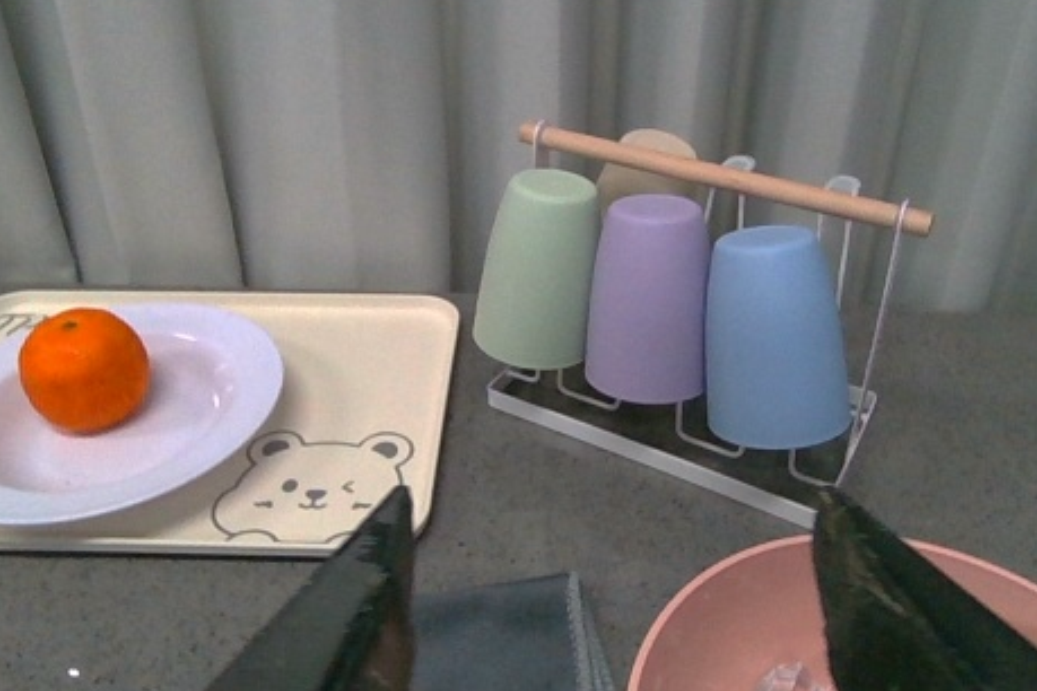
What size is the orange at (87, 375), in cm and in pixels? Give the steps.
Actual size ≈ 8.0 cm
Edge pixels: (57, 314), (112, 425)
Size in pixels = √((112 - 57)² + (425 - 314)²) = 124 px
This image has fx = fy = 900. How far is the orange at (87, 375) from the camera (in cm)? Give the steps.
Distance = focal length · actual size / size in pixels = 900 · 8.0 / 124 = 58.1 cm
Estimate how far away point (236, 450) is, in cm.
52.0
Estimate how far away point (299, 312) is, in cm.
71.1
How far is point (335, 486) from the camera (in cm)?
54.1
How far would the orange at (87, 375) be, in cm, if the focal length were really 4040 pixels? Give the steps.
Distance = focal length · actual size / size in pixels = 4040 · 8.0 / 124 = 260.6 cm
